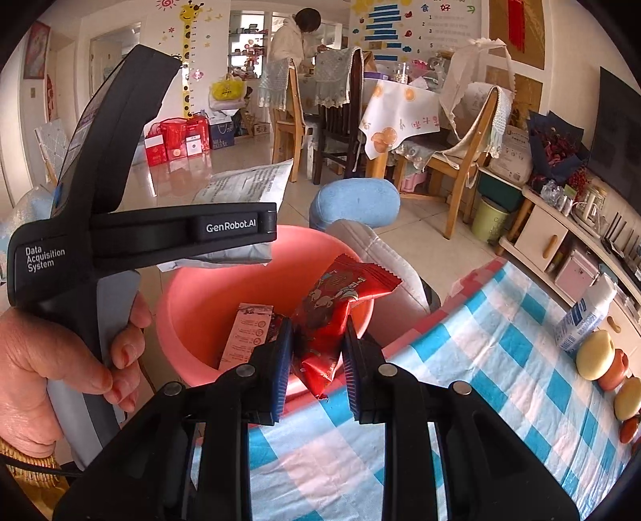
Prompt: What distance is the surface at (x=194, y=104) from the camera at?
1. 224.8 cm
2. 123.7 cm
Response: 1

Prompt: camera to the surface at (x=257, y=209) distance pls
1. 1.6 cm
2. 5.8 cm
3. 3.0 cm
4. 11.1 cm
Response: 4

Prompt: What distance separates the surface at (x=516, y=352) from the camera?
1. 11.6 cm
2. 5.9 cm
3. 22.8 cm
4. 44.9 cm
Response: 3

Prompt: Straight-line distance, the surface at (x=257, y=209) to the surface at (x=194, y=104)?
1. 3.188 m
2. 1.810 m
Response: 1

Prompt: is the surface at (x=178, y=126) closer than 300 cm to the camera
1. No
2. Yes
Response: 2

